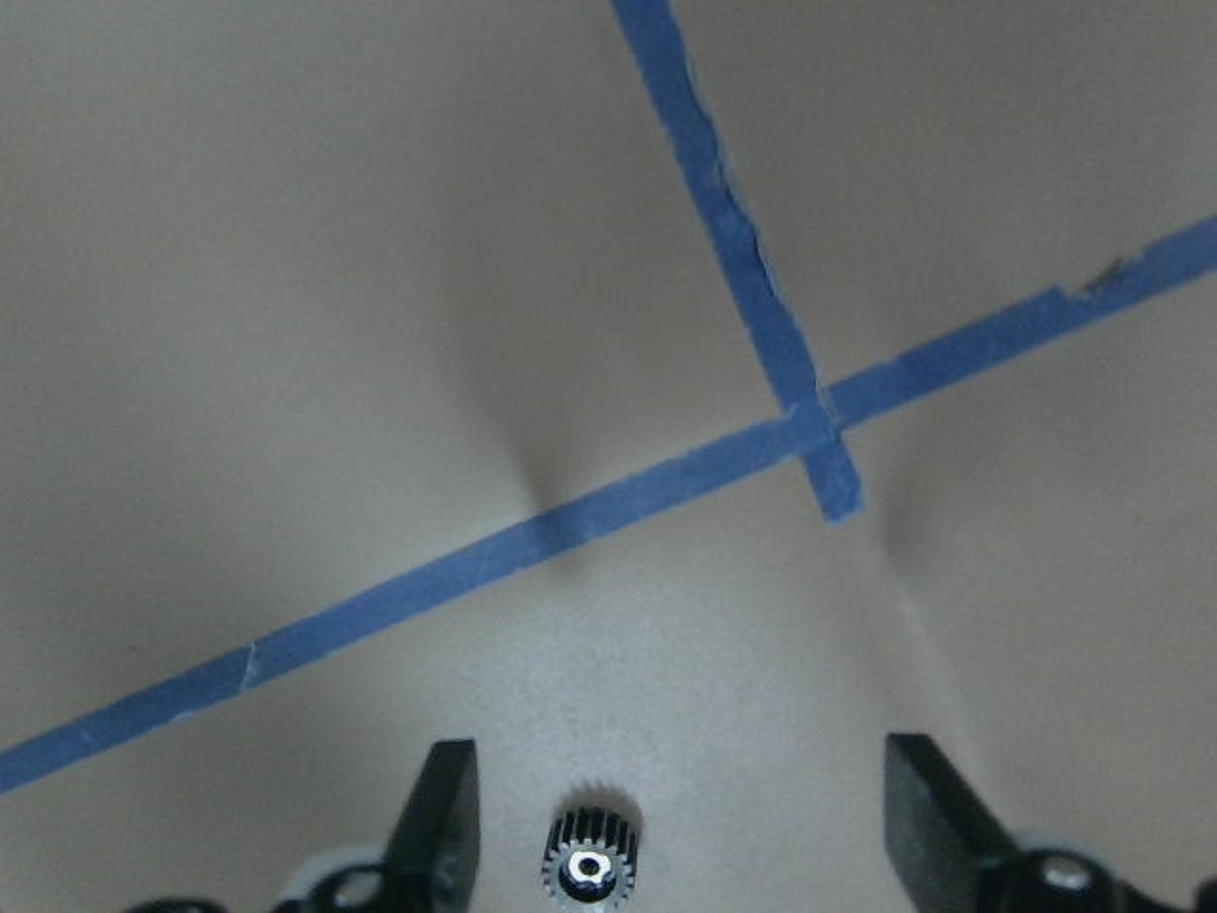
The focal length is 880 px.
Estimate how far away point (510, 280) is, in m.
0.183
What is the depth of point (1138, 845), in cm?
20.1
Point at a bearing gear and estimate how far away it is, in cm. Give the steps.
Position in the image: (590, 866)
Opposite edges: (544, 859), (636, 859)
Apparent span = 636 - 544 = 92 px
Physical span ≈ 2.2 cm
Depth = focal length × physical span / apparent span = 880 × 2.2 / 92 = 21.0 cm
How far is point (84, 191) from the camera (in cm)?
18.6
